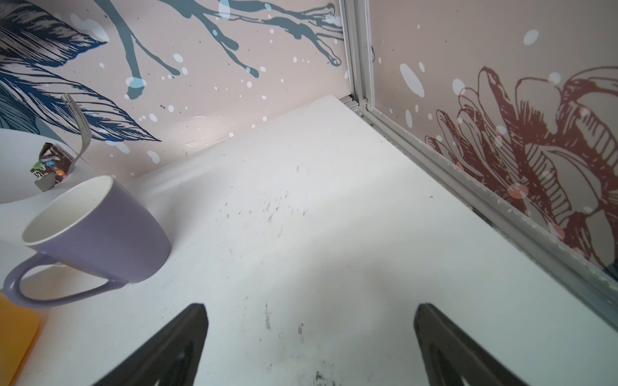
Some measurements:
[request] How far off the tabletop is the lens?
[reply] 0.202 m
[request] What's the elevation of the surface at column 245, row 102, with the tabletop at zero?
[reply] 0.040 m
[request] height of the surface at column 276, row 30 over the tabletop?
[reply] 0.133 m
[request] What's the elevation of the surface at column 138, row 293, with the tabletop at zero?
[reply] 0.000 m
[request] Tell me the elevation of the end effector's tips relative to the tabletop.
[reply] 0.102 m
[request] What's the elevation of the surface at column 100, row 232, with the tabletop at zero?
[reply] 0.084 m
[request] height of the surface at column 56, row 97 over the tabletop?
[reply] 0.156 m
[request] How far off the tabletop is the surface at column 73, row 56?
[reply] 0.195 m
